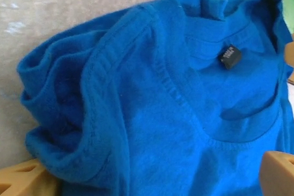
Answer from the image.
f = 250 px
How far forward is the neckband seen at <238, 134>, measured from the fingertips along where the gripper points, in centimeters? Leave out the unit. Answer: 6.1
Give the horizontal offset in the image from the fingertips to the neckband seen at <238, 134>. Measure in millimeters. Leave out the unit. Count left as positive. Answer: -52
